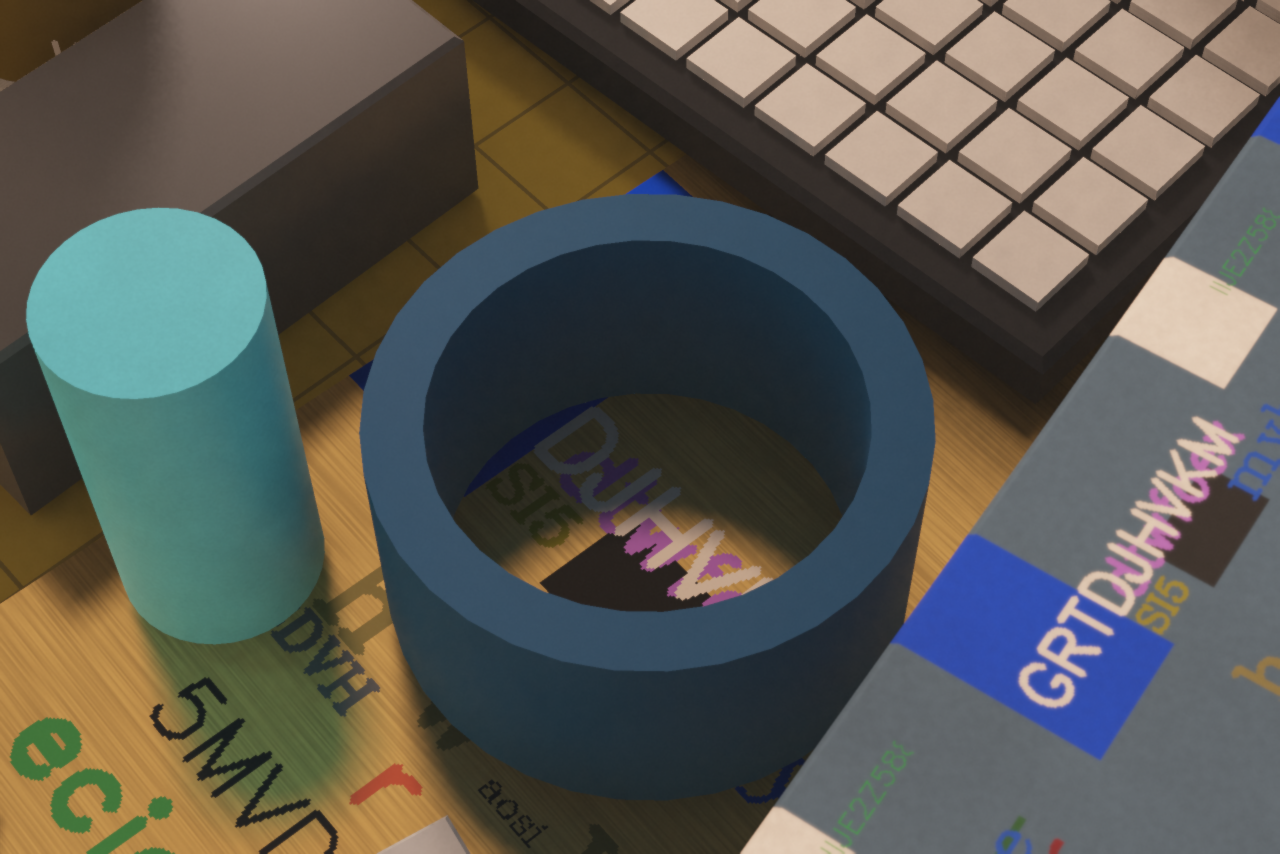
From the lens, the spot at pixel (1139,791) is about 19.0 cm away.
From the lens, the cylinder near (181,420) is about 36.6 cm away.
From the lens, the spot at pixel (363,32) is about 45.0 cm away.
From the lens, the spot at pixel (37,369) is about 41.6 cm away.
